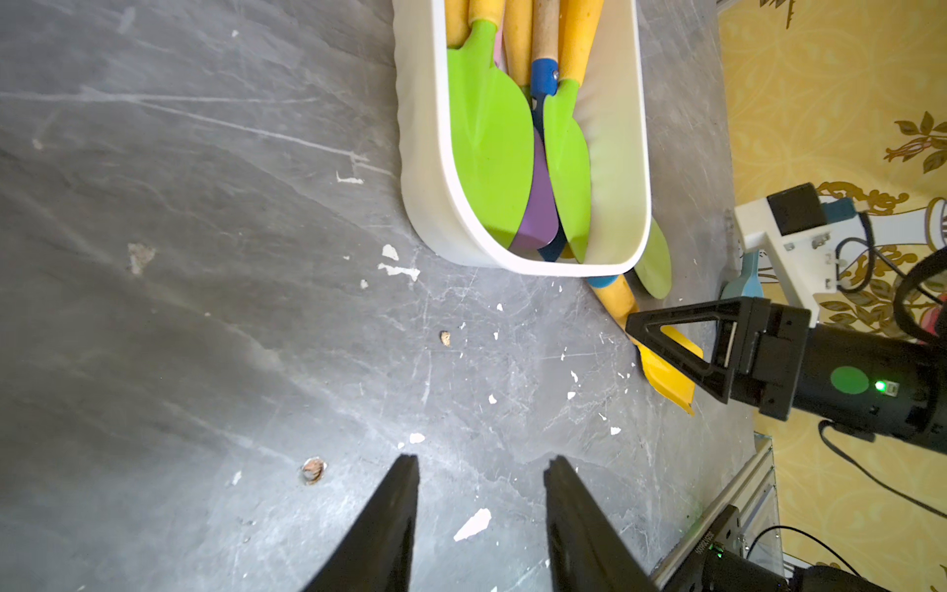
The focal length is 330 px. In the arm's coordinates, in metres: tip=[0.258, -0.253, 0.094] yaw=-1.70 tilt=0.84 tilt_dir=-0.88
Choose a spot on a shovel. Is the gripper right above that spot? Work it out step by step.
Shovel: pixel (491, 122)
Where the gripper would land: (367, 411)
Offset right in the image ≈ 0.052 m
Offset up in the image ≈ 0.145 m
Image right, in the arm's axes = (cos(yaw), sin(yaw)) = (cos(-1.70), sin(-1.70)) = (-0.129, -0.992)
Image up, in the arm's axes = (-sin(yaw), cos(yaw)) = (0.992, -0.129)
Move = offset right × image right + offset up × image up = 0.052 × (-0.129, -0.992) + 0.145 × (0.992, -0.129) = (0.137, -0.070) m
New position = tip + move = (0.258, -0.253) + (0.137, -0.070) = (0.395, -0.323) m
Distance to move = √(0.137² + (-0.070)²) = 0.154 m
Lined up (within 0.02 m)? 0.154 ≥ 0.02, so no
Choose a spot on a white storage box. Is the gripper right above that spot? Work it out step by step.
White storage box: pixel (609, 109)
Where the gripper would land: (367, 411)
Offset right in the image ≈ 0.153 m
Offset up in the image ≈ 0.184 m
Image right, in the arm's axes = (cos(yaw), sin(yaw)) = (cos(-1.70), sin(-1.70)) = (-0.129, -0.992)
Image up, in the arm's axes = (-sin(yaw), cos(yaw)) = (0.992, -0.129)
Move = offset right × image right + offset up × image up = 0.153 × (-0.129, -0.992) + 0.184 × (0.992, -0.129) = (0.163, -0.176) m
New position = tip + move = (0.258, -0.253) + (0.163, -0.176) = (0.421, -0.429) m
Distance to move = √(0.163² + (-0.176)²) = 0.240 m
Lined up (within 0.02 m)? 0.240 ≥ 0.02, so no
